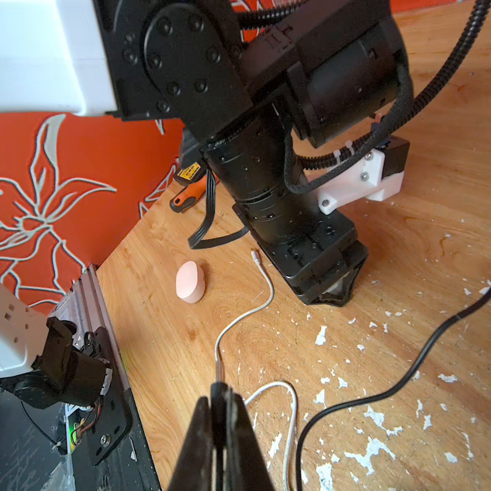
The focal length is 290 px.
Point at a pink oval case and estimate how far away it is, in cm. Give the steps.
Location: (190, 281)
Endpoints: (190, 261), (190, 303)
Apparent span = 303 - 261 = 42 px
Physical span: about 6.0 cm
Distance from the camera = focal length * physical span / apparent span = 290 * 6.0 / 42 = 41.4 cm
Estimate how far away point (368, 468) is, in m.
0.220
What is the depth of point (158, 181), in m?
0.698
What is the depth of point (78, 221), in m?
0.640
